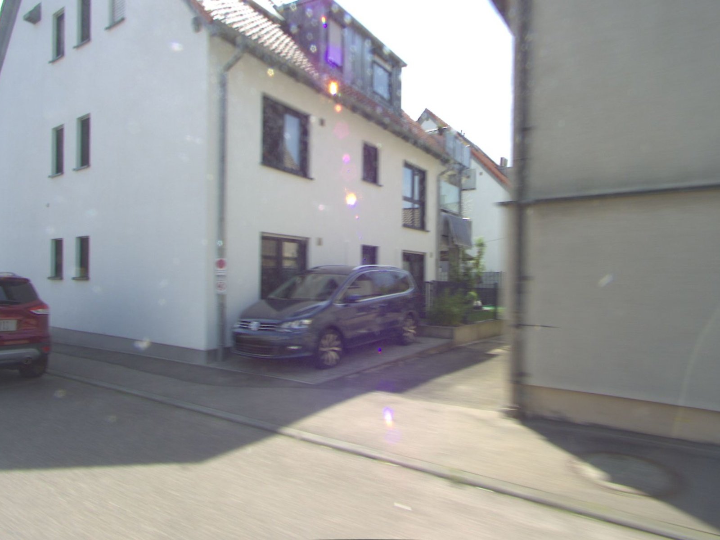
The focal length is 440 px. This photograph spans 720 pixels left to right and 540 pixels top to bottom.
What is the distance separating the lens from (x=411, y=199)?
578 inches

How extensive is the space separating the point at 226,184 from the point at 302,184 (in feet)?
7.46

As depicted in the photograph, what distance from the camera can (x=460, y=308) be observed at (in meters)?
11.3

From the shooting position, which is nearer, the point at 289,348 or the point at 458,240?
the point at 289,348

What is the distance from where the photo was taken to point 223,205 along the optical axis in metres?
8.04

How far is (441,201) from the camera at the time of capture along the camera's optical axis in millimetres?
16062

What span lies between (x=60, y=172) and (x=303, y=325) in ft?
29.4

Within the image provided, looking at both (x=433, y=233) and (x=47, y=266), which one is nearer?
(x=47, y=266)

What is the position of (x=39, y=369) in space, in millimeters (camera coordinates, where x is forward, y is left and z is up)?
(7208, 5199, -1555)

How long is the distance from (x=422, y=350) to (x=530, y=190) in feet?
17.2

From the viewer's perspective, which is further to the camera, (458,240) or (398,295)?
(458,240)

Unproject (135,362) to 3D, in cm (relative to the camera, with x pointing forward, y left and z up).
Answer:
(819, 416, -165)

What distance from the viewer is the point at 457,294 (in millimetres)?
11613

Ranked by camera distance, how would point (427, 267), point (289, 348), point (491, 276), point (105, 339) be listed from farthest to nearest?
point (491, 276), point (427, 267), point (105, 339), point (289, 348)

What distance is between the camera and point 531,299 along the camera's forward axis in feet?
15.2

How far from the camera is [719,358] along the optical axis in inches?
147

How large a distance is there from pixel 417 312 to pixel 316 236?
292 centimetres

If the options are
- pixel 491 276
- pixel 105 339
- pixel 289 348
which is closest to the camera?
pixel 289 348

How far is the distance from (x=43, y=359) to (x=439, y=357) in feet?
23.2

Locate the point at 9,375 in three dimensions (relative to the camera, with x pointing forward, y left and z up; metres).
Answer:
(7.32, 5.77, -1.68)

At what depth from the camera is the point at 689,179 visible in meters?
3.93

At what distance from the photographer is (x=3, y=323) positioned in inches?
253

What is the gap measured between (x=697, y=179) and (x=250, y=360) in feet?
22.8
